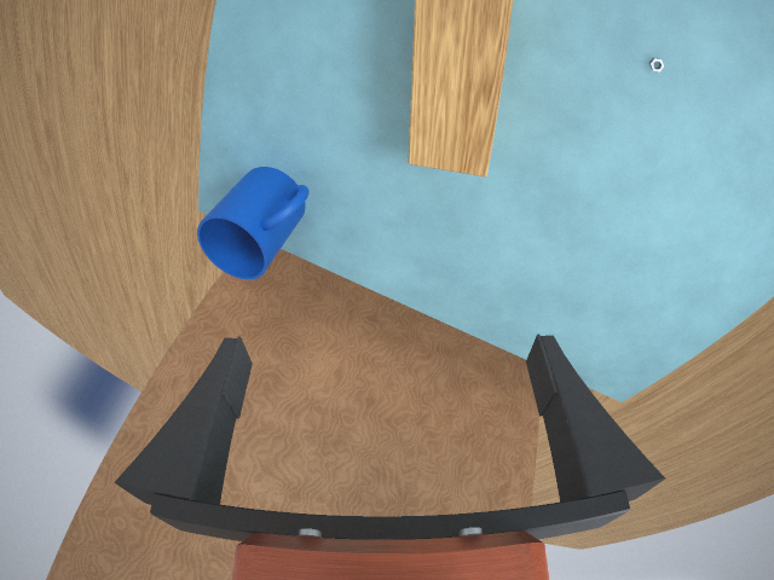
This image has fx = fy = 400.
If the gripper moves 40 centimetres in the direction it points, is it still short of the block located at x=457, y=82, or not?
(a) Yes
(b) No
(b) No

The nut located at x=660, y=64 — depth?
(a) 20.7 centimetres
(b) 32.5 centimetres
(a) 20.7 centimetres

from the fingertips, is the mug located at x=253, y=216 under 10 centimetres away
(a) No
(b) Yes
(a) No

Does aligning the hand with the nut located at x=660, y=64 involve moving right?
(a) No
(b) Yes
(b) Yes

